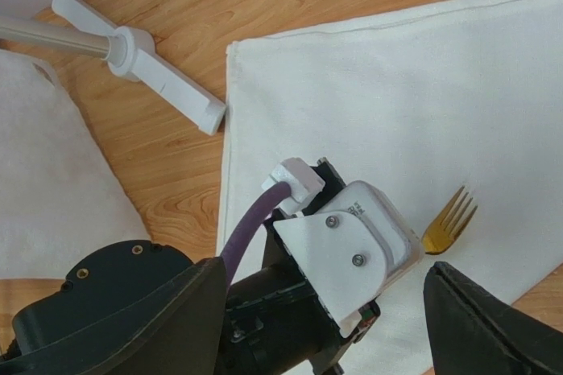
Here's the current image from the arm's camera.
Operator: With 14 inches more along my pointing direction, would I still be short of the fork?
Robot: No
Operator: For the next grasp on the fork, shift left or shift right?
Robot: Right
